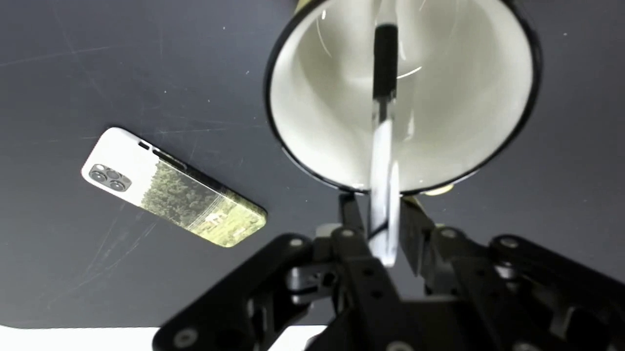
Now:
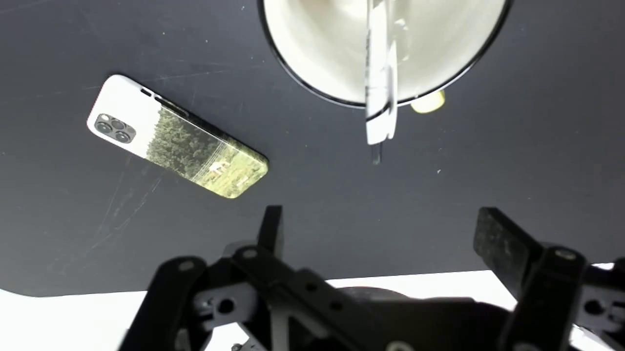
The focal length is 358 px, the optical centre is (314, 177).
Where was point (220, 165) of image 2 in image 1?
[217, 216]
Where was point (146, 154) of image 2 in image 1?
[141, 202]
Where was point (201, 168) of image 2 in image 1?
[197, 218]
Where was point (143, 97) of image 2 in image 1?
[141, 150]
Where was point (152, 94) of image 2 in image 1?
[150, 147]
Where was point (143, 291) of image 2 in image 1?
[131, 328]
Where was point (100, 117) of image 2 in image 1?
[95, 166]
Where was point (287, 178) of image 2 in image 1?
[285, 230]
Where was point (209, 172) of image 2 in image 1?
[205, 222]
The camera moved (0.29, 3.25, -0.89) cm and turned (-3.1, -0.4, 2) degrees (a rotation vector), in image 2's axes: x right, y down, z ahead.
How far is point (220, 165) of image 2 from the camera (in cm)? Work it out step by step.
Same point in image 1: (217, 216)
Lens distortion: small
With the camera's turn undone = (217, 216) rotated by (3.1, 0.4, -2) degrees = (221, 200)
Shift in y = 200 − 165 = 35 px
Pixels from centre = 200 − 177 = 23 px
Depth = (focal length × move down − pixels from centre × move ahead) / shift = (358 × 3.25 − 23 × (-0.89)) / 35 = (1163.5 − (-20.47)) / 35 = 1183.97 / 35 = 33.8 cm
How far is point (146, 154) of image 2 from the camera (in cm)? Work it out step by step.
Same point in image 1: (141, 202)
Lens distortion: small
With the camera's turn undone = (141, 202) rotated by (3.1, 0.4, -2) degrees = (145, 188)
Shift in y = 188 − 154 = 34 px
Pixels from centre = 188 − 177 = 11 px
Depth = (focal length × move down − pixels from centre × move ahead) / shift = (358 × 3.25 − 11 × (-0.89)) / 34 = (1163.5 − (-9.79)) / 34 = 1173.29 / 34 = 34.5 cm
